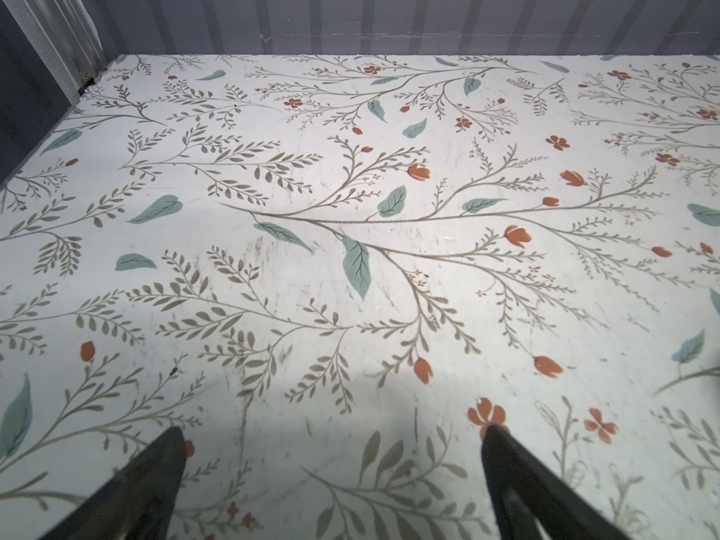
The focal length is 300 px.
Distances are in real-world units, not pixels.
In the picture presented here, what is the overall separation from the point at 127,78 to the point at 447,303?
340 mm

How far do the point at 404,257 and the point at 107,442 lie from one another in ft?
0.517

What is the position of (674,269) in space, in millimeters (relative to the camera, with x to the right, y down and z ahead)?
(173, 0, 184)

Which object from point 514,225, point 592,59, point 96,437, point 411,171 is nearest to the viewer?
point 96,437

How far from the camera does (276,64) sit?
0.973ft

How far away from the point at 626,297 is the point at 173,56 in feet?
1.358

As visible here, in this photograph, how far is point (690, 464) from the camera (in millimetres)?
129

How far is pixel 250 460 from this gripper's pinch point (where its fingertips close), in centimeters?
4.4

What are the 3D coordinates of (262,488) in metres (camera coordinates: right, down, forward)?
(-0.037, 0.076, 0.110)

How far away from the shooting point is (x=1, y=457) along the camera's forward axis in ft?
0.346

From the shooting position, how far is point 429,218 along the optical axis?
19.3 cm

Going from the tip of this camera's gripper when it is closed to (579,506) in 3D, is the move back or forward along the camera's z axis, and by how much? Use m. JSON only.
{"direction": "back", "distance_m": 0.025}

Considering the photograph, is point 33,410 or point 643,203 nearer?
point 33,410

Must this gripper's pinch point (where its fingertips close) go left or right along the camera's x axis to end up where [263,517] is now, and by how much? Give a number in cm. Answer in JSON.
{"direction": "left", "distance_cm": 2.5}

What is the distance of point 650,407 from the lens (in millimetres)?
140

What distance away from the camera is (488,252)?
18.2 cm

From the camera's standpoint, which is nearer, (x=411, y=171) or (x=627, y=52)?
(x=411, y=171)

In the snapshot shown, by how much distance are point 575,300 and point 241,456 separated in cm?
17.4

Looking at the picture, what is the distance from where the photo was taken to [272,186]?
0.200 m

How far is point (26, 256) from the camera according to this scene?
0.155 m

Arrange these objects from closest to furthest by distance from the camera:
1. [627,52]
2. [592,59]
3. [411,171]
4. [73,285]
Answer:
[73,285], [411,171], [592,59], [627,52]

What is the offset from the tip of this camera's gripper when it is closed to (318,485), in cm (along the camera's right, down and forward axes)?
(-0.6, 2.5, 1.9)

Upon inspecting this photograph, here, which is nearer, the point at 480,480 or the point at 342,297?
the point at 480,480

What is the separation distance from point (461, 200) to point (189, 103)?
0.237 meters

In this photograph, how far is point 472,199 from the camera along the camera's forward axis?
20.5 centimetres

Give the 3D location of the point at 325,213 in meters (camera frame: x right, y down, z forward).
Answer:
(-0.023, -0.033, 0.189)

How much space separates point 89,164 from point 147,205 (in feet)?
0.223
